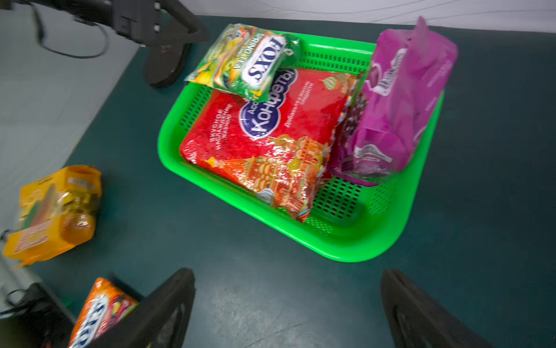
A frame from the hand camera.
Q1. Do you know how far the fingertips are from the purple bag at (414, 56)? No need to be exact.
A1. 8 inches.

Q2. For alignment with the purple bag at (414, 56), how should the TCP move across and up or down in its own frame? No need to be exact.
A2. Right 5 inches, then up 4 inches.

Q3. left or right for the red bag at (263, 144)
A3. Left.

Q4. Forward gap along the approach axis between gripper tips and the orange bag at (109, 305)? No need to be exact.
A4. 5 inches.

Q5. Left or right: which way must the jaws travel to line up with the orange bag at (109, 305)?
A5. Left.

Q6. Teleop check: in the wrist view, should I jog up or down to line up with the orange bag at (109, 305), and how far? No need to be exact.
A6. Down 10 inches.

